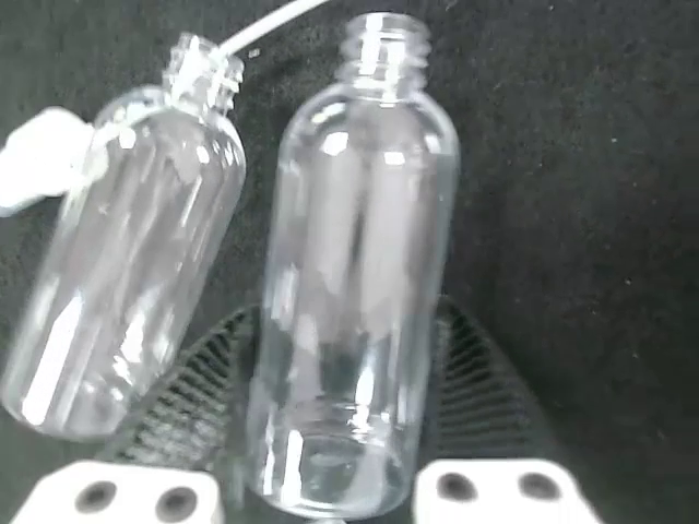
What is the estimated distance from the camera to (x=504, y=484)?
78 mm

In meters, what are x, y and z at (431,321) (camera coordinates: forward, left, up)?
(0.121, -0.022, -0.016)

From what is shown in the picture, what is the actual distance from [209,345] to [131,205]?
0.054 meters

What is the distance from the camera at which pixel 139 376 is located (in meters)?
0.145

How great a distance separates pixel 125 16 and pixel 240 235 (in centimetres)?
8.5

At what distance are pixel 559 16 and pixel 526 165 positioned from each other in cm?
3.8

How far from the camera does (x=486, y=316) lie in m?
0.135

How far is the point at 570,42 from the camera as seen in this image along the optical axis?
0.127m

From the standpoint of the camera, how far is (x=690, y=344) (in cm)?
12.2

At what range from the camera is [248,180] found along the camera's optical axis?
154 millimetres

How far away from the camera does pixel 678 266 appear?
0.123 m

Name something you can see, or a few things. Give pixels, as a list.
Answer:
- uncapped clear bottle (355, 218)

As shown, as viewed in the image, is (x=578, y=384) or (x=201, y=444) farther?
(x=578, y=384)

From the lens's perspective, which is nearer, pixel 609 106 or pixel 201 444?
pixel 201 444

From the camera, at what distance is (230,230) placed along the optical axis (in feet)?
0.512

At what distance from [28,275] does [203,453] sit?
13.0 centimetres

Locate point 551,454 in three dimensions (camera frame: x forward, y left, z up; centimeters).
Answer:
(8.6, -3.6, -3.4)
